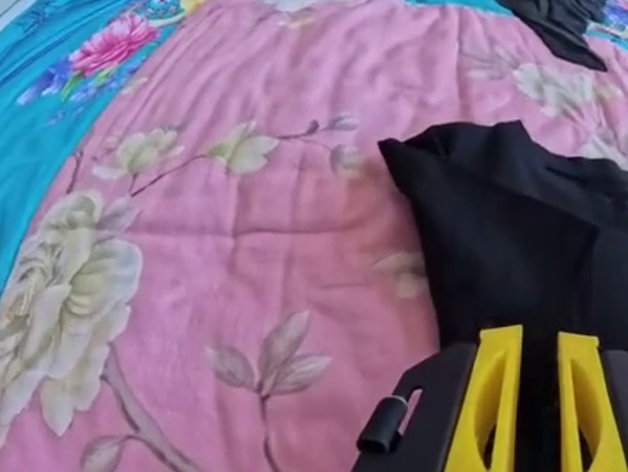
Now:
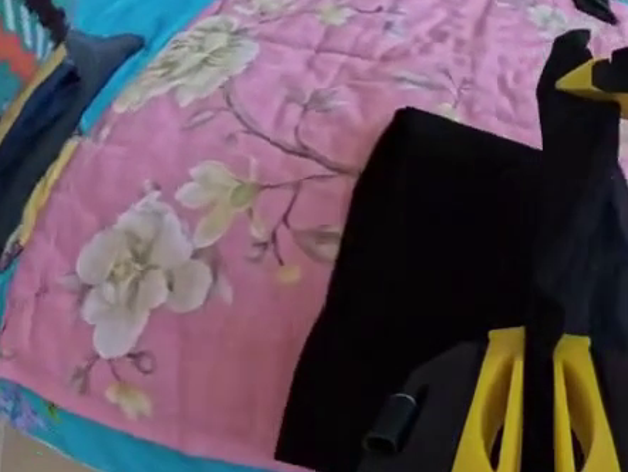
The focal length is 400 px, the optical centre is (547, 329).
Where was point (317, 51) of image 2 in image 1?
[236, 236]
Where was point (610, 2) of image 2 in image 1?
[585, 38]
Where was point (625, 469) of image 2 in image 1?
on the gripper
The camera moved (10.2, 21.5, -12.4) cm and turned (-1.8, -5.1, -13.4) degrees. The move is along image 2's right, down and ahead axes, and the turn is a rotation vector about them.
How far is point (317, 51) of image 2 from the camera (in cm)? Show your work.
Same point in image 1: (236, 236)
Lens distortion: too large to triangulate
Depth ≈ 35.8 cm
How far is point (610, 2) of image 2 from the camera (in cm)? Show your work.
Same point in image 1: (585, 38)
Lens distortion: too large to triangulate
Depth ≈ 69.4 cm
